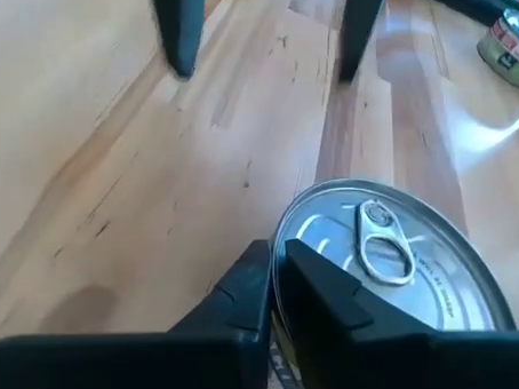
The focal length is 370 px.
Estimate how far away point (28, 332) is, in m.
0.095
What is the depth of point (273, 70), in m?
0.192
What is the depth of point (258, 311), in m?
0.064
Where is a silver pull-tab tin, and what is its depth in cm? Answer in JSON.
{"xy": [377, 221], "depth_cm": 12.6}
